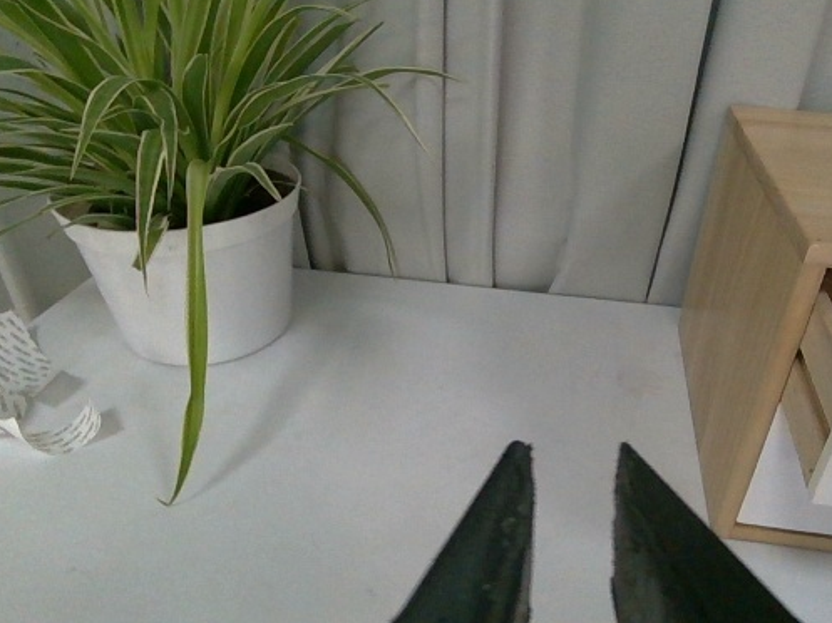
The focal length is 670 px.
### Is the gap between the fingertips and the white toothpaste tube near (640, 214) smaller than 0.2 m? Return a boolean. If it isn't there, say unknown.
unknown

### is there a pot here
Return a boolean.
true

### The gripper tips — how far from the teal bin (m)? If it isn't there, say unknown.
unknown

